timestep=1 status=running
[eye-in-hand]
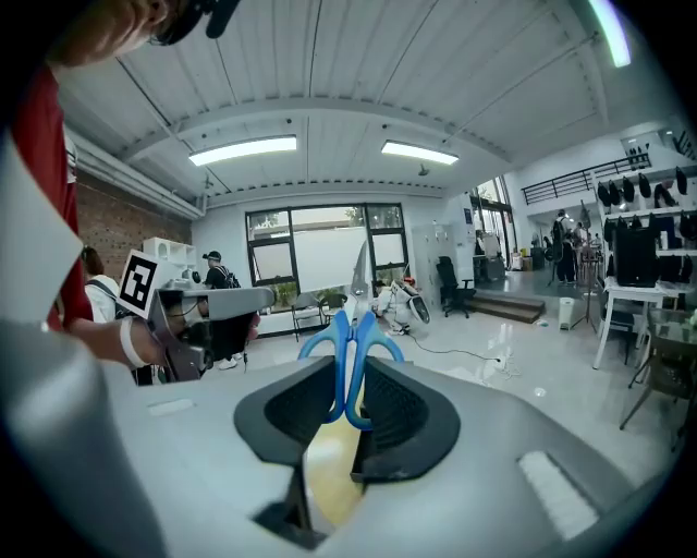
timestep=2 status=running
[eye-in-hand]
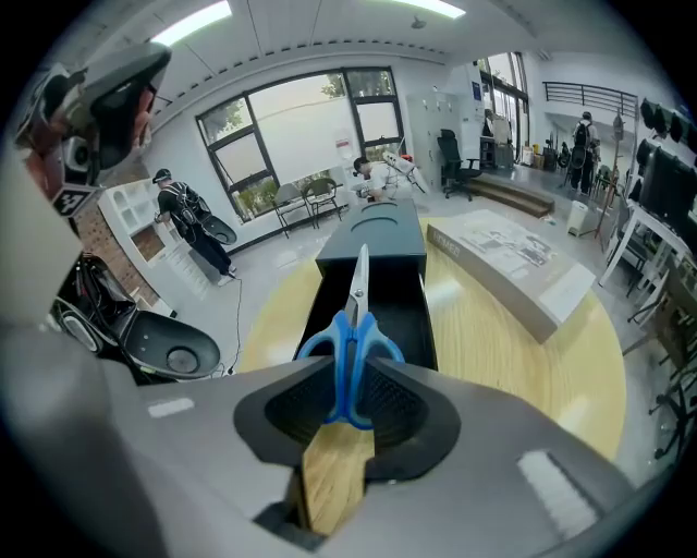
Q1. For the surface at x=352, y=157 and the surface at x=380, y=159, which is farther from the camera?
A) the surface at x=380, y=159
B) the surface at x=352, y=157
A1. A) the surface at x=380, y=159

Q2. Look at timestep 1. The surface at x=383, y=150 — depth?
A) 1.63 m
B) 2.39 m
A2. A) 1.63 m

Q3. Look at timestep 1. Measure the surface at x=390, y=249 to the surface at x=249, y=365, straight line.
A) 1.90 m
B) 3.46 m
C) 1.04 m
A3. B) 3.46 m

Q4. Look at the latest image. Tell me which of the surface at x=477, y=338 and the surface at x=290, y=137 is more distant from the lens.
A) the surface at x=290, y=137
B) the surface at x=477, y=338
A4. A) the surface at x=290, y=137

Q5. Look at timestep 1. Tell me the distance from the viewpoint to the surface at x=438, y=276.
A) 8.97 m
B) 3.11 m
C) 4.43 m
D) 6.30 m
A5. B) 3.11 m

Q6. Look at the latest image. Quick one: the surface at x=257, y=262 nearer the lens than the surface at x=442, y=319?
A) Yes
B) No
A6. B) No

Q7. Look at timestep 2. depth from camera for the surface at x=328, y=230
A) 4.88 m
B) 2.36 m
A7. B) 2.36 m

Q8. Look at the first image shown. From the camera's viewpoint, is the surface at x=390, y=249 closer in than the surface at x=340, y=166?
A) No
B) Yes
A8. A) No

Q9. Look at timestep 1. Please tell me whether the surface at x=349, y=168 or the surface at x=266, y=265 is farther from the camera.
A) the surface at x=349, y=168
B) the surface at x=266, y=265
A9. B) the surface at x=266, y=265

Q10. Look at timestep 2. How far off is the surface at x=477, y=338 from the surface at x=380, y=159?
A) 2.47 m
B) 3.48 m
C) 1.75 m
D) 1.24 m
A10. B) 3.48 m

